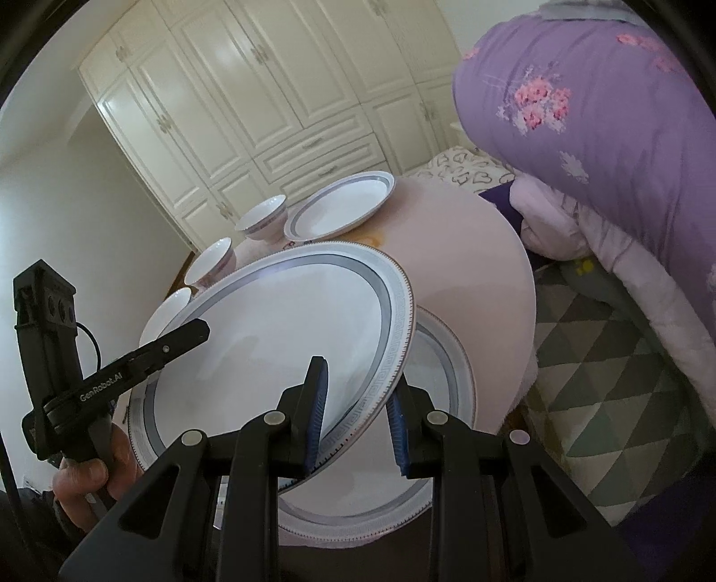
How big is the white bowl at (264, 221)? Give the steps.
Real span ≈ 8.8 cm
Edges: (244, 236), (287, 210)
Apparent span = √((287 − 244)² + (236 − 210)²) = 50 px
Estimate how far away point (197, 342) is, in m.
0.163
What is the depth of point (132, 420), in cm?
12.3
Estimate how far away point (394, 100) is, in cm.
140.6
